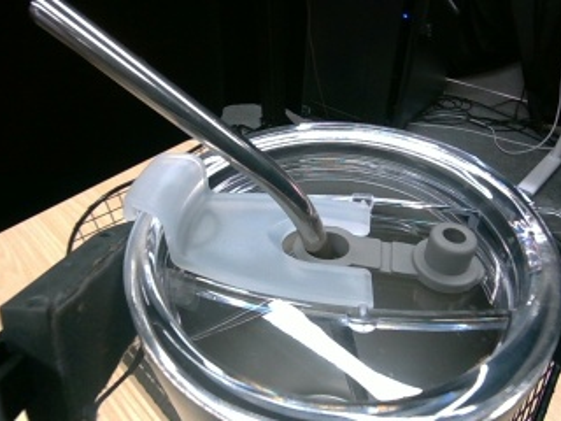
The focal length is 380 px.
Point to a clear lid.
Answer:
[346, 271]

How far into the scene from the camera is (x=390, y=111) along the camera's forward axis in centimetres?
162.1

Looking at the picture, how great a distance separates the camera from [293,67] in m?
1.661

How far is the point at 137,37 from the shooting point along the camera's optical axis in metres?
1.224

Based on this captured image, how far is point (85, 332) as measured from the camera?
65mm

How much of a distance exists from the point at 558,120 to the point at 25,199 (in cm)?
207.5

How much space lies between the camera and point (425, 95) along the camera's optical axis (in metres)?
1.825

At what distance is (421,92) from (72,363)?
1.923 m

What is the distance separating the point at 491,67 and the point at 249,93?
1.254 meters

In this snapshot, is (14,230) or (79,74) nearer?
(14,230)

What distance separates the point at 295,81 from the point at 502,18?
0.995 metres

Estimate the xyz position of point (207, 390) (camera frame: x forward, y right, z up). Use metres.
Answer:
(0.062, -0.012, -0.029)

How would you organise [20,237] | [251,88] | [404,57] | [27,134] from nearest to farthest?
[20,237] → [27,134] → [404,57] → [251,88]

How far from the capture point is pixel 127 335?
0.079 m

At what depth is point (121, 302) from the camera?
0.250ft

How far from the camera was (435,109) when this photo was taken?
199.5cm

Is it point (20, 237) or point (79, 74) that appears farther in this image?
point (79, 74)

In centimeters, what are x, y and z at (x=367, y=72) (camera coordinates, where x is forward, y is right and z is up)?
(153.8, 35.5, 56.1)
